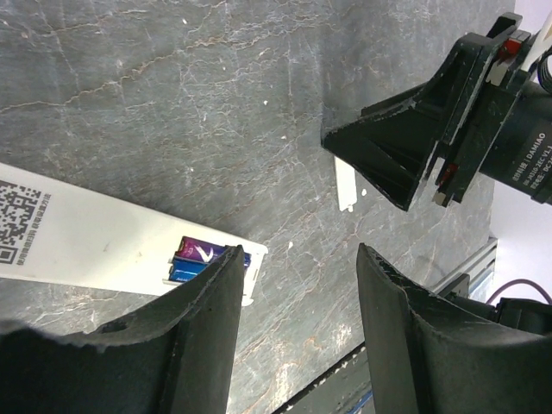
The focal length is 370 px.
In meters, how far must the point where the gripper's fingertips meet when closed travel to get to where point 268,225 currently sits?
0.093

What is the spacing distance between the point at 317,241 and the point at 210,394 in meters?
0.194

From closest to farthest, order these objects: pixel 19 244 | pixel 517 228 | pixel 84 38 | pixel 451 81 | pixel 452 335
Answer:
pixel 452 335 → pixel 19 244 → pixel 84 38 → pixel 451 81 → pixel 517 228

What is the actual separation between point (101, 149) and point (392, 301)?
13.4cm

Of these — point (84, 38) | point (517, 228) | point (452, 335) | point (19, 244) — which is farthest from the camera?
point (517, 228)

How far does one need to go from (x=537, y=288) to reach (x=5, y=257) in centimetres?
82.6

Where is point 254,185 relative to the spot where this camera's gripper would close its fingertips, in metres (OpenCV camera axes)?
(-0.022, -0.033, 0.078)

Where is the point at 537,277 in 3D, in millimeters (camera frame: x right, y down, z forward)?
(510, 137, 679)

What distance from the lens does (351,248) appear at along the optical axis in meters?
0.317

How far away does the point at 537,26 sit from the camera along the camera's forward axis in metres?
0.607

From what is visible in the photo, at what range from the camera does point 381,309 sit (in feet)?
0.318

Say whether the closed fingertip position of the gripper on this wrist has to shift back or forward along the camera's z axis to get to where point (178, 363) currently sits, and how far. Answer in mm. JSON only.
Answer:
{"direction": "back", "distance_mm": 79}

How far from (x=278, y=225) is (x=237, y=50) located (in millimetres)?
109

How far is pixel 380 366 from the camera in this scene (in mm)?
98

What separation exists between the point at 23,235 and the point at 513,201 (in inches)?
30.60

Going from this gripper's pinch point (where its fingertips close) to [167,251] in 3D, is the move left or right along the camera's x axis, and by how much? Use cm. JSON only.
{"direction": "left", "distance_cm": 5.7}

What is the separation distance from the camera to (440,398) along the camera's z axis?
0.058 m

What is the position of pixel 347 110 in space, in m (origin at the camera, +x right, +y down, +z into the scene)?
(0.055, -0.074, 0.284)

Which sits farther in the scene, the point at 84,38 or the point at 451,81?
the point at 451,81

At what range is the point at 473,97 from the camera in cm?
17.5

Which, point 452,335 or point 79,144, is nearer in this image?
point 452,335

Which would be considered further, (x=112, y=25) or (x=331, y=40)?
(x=331, y=40)

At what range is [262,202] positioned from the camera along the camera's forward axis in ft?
0.766

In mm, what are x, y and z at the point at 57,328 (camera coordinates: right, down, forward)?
(-90, 50, 160)

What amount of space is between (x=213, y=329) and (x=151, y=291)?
7.9cm

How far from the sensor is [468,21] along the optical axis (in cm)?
44.4

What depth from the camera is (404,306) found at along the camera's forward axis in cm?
8.3
